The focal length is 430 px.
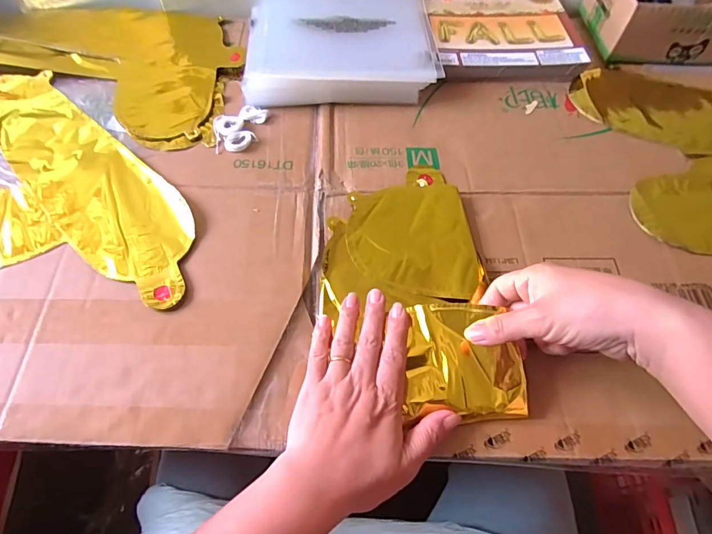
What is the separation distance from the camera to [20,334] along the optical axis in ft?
1.159

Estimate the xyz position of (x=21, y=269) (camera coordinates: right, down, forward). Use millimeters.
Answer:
(-319, 3, 386)

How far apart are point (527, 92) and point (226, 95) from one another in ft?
1.217

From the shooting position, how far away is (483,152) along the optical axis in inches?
19.28

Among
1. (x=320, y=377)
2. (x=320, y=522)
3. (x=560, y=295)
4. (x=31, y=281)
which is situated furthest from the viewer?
(x=31, y=281)

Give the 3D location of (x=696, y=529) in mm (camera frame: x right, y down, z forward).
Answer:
(381, 296, 530)

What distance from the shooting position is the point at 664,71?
0.587 metres

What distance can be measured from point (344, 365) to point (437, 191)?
0.670 ft

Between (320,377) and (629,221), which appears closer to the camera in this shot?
(320,377)

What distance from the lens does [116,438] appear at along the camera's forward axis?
1.040 feet

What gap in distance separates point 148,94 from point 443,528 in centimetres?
60.1

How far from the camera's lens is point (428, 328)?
1.189 ft

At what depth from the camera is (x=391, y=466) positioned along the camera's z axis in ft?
0.982

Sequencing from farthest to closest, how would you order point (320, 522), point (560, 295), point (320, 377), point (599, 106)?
point (599, 106)
point (320, 377)
point (560, 295)
point (320, 522)

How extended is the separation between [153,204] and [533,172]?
395 millimetres

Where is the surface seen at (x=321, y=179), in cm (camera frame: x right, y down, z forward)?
(-3.8, -9.3, 46.0)

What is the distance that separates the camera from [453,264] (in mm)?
407

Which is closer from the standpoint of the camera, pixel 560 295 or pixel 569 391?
pixel 560 295

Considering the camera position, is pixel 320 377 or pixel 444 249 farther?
pixel 444 249

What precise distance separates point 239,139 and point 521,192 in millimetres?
308

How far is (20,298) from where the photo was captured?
0.369 metres

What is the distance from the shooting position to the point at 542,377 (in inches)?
14.27

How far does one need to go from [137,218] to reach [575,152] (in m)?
0.469
